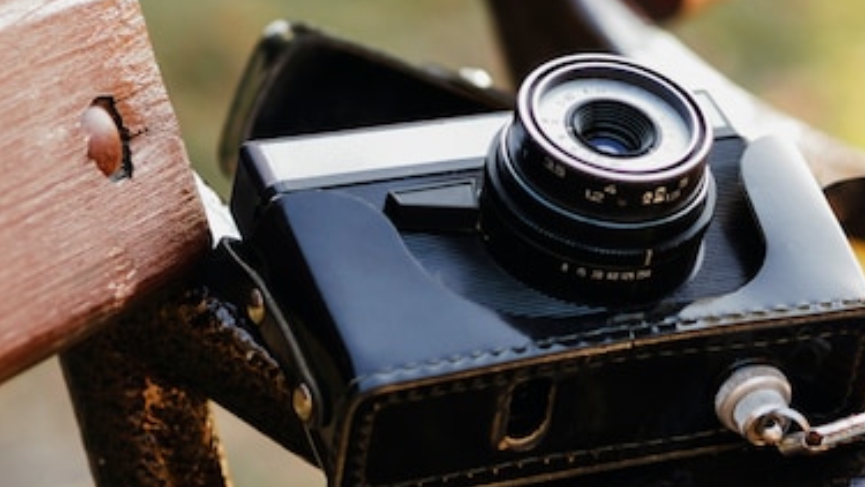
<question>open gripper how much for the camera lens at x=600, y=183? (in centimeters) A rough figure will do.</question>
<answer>roughly 5 centimeters</answer>
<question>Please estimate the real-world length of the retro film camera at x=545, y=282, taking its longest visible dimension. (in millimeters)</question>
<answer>About 123 millimeters, I think.</answer>
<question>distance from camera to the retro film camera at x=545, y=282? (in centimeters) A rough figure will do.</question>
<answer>The retro film camera at x=545, y=282 sits about 55 centimeters away.</answer>
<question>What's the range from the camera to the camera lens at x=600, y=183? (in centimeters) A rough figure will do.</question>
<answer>Roughly 55 centimeters from the viewpoint.</answer>
